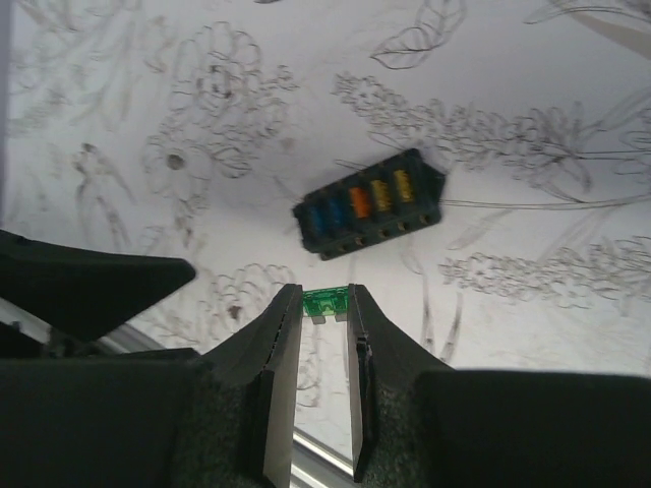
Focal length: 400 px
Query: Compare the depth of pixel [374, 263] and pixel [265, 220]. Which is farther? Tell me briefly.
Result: My answer is pixel [265, 220].
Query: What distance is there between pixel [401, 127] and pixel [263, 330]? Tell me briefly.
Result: roughly 21.3 cm
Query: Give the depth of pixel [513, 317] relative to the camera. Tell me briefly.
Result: It's 24.7 cm away.
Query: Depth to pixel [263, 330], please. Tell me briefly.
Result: That's 9.6 cm.
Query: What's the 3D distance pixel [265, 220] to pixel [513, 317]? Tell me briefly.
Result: Best guess: 19.9 cm.
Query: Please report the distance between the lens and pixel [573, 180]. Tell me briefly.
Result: Depth: 22.6 cm.
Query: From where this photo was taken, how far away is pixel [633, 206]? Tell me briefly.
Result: I'd estimate 21.4 cm.
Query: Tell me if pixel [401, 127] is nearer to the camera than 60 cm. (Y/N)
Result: Y
